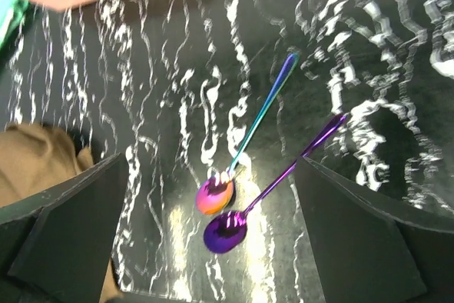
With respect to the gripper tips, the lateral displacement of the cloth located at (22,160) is 285mm to the left.
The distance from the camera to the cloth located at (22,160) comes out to 454mm.
